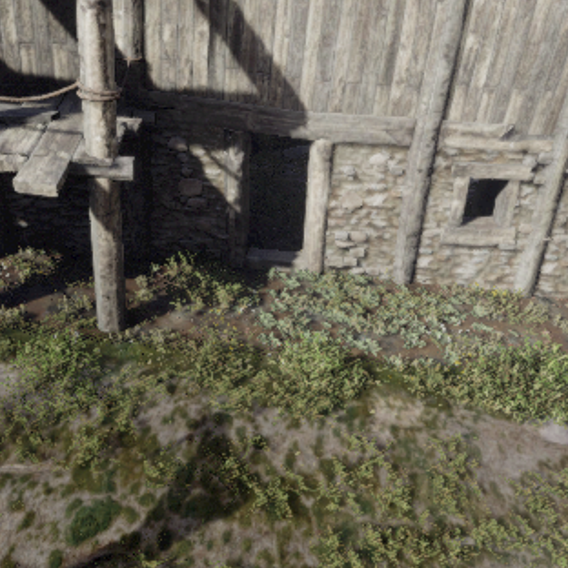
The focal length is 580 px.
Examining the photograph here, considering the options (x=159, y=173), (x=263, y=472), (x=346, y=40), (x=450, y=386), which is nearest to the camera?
(x=263, y=472)

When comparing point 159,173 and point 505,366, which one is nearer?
point 505,366

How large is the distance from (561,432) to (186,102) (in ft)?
25.3

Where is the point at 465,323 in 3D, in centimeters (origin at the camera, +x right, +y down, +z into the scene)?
(332, 77, 1072)

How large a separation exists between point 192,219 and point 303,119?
2583mm

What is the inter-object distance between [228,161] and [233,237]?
1363mm

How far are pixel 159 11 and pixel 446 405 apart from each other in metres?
7.20

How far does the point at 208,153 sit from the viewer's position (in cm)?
1035

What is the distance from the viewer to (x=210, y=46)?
964 cm

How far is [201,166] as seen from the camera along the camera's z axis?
10446 millimetres

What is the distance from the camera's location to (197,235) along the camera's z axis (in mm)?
10994

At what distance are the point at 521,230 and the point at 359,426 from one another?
5511mm

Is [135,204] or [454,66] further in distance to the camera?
[135,204]

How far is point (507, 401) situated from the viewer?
350 inches

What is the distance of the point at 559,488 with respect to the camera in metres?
7.50

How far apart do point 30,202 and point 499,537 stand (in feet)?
30.3

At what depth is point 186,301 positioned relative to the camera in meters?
10.2

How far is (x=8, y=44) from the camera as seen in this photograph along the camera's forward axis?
9478mm

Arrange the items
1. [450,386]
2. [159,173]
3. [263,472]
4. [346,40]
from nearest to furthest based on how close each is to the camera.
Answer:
[263,472] → [450,386] → [346,40] → [159,173]

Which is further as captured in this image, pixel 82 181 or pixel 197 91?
pixel 82 181

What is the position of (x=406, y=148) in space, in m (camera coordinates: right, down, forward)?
(2.09, -2.21, 10.45)

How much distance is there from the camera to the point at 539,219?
11.1m

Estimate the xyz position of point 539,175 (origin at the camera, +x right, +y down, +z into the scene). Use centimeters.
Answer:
(452, -182, 1079)
